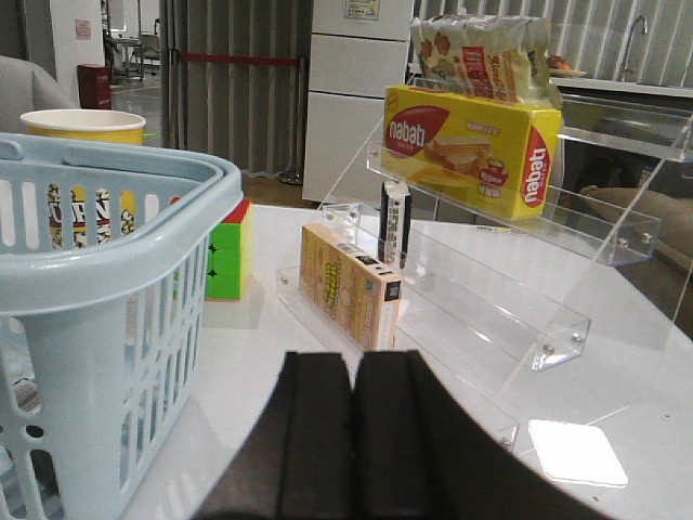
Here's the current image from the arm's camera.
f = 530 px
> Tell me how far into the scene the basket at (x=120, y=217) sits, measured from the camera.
Maybe 0.40 m.
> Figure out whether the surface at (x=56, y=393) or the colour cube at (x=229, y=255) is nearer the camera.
The nearer one is the surface at (x=56, y=393).
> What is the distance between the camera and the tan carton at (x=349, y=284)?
It's about 0.50 m away.
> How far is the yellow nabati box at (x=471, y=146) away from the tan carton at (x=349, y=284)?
Estimated: 0.17 m.
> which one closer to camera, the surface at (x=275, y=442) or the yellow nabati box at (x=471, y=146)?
The surface at (x=275, y=442) is closest.
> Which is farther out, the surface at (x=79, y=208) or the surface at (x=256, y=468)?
The surface at (x=79, y=208) is further.
